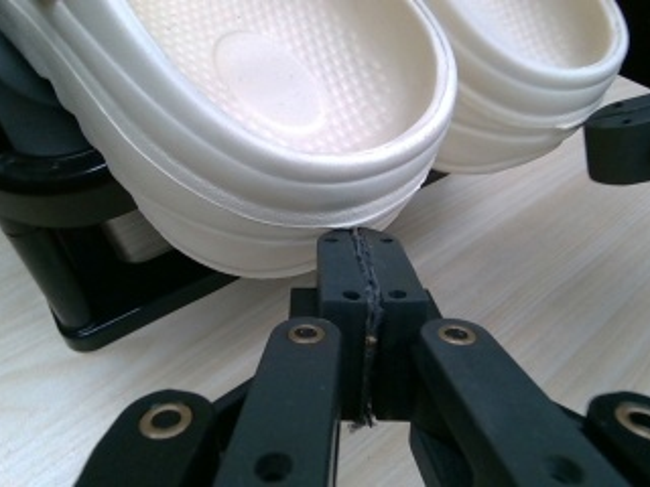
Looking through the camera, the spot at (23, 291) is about 22.9 cm away.
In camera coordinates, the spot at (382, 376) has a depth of 8.1 cm.
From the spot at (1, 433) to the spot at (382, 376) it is 18.8 cm.
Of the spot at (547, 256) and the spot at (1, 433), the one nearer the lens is the spot at (1, 433).
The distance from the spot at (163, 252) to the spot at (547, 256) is 22.9 cm.
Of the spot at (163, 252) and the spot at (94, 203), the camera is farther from the spot at (163, 252).
